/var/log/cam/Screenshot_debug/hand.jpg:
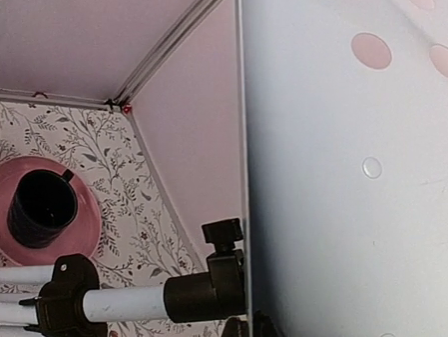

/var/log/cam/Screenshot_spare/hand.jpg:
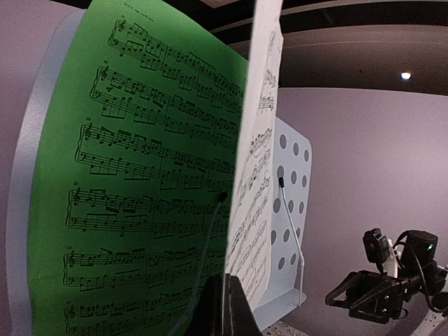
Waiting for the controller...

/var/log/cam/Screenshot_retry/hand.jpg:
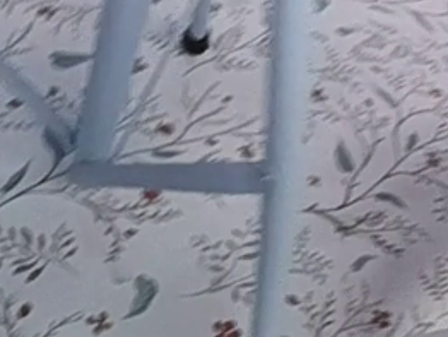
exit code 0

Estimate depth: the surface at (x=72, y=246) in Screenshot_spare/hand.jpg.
~122 mm
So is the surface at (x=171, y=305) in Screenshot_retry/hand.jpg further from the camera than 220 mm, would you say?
Yes
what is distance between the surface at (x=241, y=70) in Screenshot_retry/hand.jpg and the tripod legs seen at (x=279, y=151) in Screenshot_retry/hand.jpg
~266 mm
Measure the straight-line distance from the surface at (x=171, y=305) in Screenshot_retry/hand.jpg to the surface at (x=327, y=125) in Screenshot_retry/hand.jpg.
~195 mm
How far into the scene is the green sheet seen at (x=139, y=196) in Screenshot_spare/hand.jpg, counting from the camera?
~159 mm
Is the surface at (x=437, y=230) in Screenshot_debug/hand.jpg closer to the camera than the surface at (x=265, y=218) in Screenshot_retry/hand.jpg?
Yes
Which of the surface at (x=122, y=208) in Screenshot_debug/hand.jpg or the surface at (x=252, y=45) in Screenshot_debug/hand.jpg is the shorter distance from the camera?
The surface at (x=252, y=45) in Screenshot_debug/hand.jpg
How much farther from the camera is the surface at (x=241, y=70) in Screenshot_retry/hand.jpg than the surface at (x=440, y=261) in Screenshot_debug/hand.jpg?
329 mm
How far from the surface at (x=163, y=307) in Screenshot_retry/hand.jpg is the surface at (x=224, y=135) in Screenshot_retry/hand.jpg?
~133 mm
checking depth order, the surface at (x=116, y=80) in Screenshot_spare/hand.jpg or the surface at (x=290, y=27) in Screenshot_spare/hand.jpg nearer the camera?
The surface at (x=116, y=80) in Screenshot_spare/hand.jpg
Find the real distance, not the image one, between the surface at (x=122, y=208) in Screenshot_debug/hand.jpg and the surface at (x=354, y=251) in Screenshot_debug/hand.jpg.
~558 mm
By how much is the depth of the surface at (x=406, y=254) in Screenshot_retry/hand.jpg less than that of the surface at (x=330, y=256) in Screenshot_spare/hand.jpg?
377 mm
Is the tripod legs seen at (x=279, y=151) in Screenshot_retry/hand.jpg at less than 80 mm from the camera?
No
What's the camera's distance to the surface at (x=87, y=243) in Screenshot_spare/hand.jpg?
~129 mm
